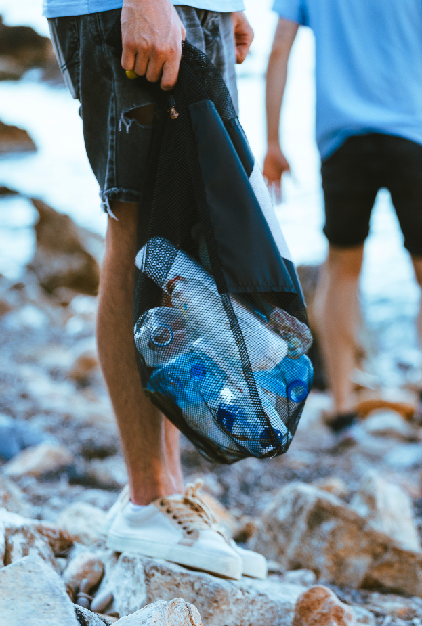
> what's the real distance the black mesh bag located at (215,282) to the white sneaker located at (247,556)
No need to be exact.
~46 cm
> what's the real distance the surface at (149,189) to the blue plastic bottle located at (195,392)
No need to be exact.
~30 cm
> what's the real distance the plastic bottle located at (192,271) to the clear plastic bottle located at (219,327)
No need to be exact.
~9 cm
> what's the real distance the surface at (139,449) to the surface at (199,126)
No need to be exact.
~50 cm
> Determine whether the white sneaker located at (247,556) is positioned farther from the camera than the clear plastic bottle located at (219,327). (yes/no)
Yes
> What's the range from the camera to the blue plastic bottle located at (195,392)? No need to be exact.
~113 cm
